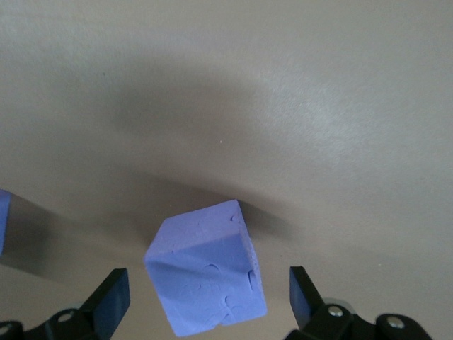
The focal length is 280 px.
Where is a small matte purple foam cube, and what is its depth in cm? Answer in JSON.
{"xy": [202, 262], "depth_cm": 15.1}
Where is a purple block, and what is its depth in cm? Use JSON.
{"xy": [5, 196], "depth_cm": 21.2}
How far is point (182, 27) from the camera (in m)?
0.183
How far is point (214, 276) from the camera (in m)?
0.153
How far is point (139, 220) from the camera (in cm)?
21.6
